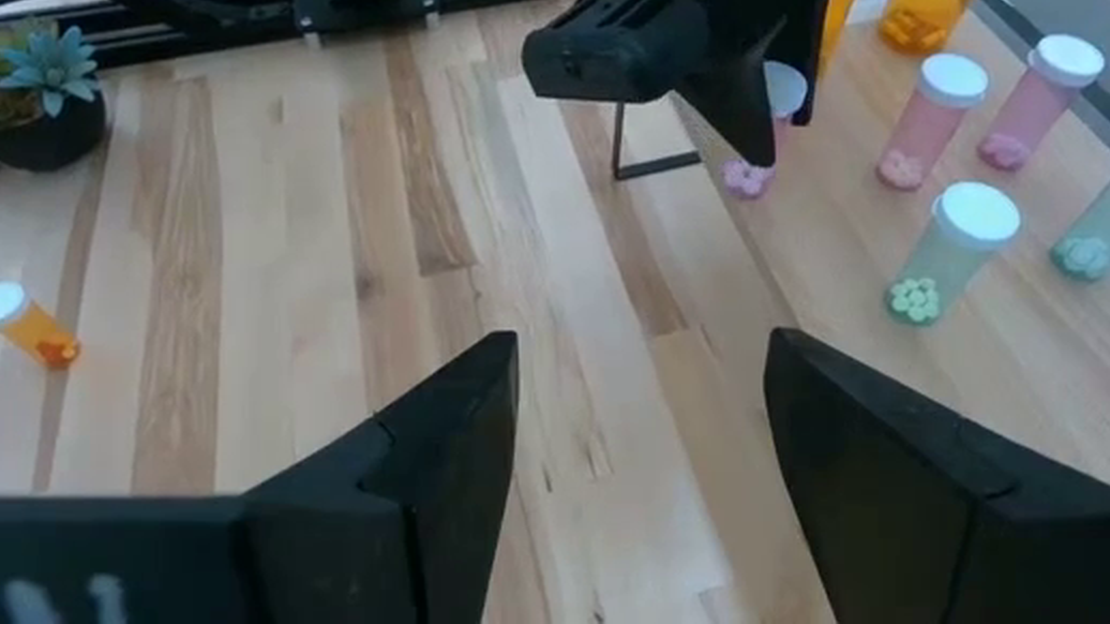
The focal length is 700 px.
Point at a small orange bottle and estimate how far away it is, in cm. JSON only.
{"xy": [5, 312], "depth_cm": 38.2}
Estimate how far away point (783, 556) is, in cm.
36.8
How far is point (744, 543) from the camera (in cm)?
37.1
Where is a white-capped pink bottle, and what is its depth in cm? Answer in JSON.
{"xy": [952, 78], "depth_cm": 28.3}
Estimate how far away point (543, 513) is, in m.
0.380
